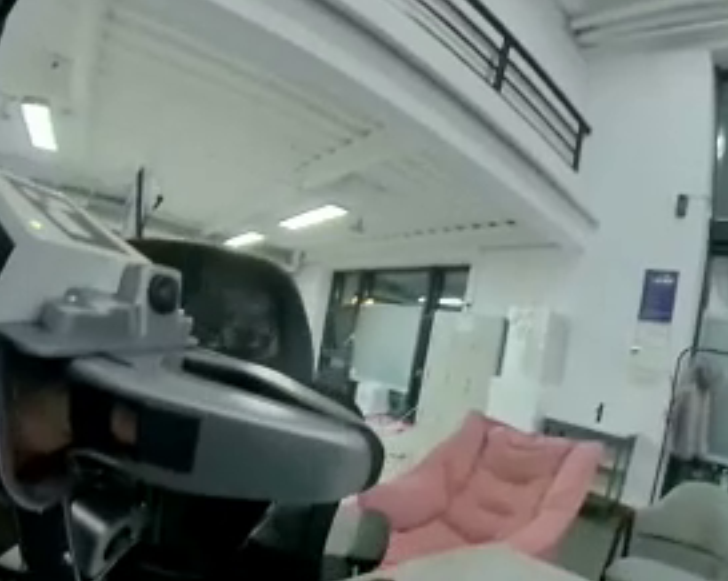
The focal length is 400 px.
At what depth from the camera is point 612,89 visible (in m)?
3.72

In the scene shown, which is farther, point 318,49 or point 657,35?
point 657,35

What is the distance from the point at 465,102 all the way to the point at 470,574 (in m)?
2.60

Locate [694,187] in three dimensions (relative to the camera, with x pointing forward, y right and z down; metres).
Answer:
(2.806, 2.774, -1.071)

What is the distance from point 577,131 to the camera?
147.60 inches

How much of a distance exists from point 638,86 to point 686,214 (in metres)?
1.61

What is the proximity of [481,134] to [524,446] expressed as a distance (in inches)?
80.82

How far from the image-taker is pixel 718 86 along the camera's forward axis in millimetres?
3057

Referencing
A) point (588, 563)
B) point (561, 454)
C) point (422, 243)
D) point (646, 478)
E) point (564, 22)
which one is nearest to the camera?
point (561, 454)

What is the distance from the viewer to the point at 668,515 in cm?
112.9

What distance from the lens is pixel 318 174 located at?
378.7cm

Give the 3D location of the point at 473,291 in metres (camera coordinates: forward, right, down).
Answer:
(4.608, 1.257, -0.011)

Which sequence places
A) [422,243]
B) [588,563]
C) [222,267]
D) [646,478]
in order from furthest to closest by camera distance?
[422,243]
[646,478]
[588,563]
[222,267]

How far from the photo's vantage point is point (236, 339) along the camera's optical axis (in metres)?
0.54

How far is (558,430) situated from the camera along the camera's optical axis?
10.180 feet

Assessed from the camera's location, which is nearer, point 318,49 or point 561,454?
point 561,454

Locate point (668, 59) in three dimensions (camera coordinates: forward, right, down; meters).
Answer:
(3.258, 2.867, -2.582)

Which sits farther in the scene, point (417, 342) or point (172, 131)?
point (417, 342)

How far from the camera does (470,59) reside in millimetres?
2955

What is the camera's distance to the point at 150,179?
1.70m

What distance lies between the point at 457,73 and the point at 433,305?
3.56 metres

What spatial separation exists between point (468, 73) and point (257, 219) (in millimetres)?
3329

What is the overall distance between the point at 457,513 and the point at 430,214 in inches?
148.85
